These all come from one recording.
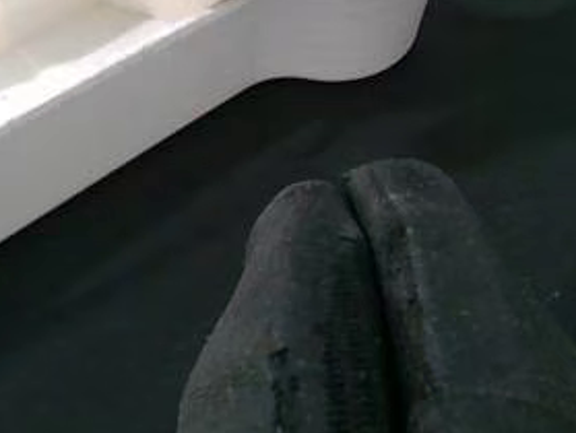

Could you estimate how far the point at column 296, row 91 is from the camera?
About 0.258 m

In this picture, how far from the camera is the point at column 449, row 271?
About 0.073 m

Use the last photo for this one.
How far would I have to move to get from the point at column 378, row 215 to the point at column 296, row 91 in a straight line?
About 0.180 m

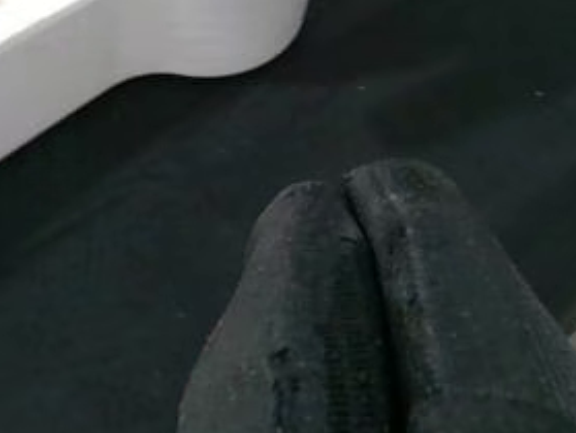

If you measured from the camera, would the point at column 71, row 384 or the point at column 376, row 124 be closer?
The point at column 71, row 384

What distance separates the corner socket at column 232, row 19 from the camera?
About 0.216 m

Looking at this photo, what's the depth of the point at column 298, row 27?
About 0.248 m

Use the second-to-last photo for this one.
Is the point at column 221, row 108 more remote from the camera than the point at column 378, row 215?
Yes

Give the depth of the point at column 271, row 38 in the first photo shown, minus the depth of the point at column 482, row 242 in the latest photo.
0.160 m

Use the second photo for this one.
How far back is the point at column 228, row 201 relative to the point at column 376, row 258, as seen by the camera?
About 0.150 m

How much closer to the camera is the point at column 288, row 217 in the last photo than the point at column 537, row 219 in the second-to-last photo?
0.157 m

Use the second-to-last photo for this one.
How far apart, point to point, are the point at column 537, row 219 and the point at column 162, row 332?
About 0.112 m

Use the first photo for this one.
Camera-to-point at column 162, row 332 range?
About 0.213 m

